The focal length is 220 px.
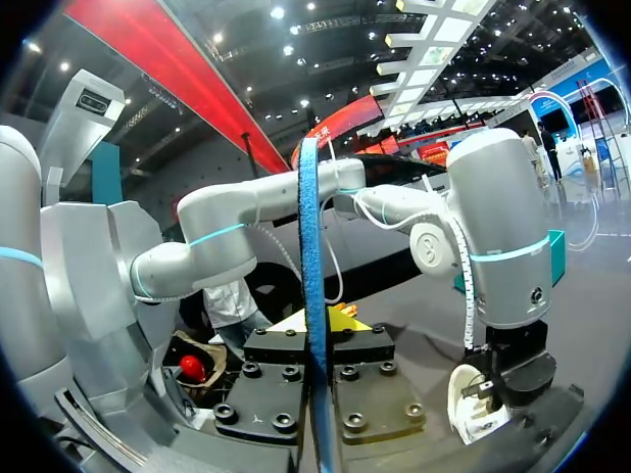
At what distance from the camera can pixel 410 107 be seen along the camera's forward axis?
254.97 inches

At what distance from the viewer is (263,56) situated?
4083 millimetres

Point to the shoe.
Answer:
[472, 405]

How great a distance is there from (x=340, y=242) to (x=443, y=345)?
85.80 inches

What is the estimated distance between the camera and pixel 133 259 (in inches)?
14.34

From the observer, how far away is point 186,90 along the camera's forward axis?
12.128ft

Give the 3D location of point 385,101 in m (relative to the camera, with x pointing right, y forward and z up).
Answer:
(2.524, 6.425, 4.845)

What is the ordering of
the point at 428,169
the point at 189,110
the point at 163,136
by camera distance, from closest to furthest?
the point at 428,169 → the point at 189,110 → the point at 163,136

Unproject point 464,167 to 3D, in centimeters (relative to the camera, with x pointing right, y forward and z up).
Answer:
(13.4, 15.4, 6.2)

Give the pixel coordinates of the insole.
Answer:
(312, 251)

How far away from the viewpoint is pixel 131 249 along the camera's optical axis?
1.192 ft

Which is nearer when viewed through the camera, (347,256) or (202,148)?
(347,256)

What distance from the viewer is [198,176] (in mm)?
6111

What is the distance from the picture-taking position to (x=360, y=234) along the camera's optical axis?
2.590 metres

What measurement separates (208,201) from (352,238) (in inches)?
91.98

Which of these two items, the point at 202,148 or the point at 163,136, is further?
the point at 202,148

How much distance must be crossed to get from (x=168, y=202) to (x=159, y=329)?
729.9 centimetres

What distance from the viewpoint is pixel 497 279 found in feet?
0.454

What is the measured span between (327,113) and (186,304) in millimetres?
7221
